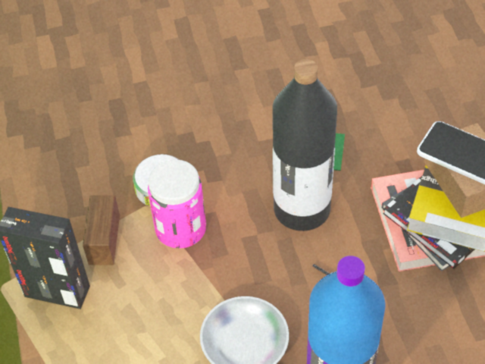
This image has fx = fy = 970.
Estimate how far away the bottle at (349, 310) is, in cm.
111.2
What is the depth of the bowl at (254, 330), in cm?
135.3
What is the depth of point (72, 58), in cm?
170.1
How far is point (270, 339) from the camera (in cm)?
135.1
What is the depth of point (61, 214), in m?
1.499
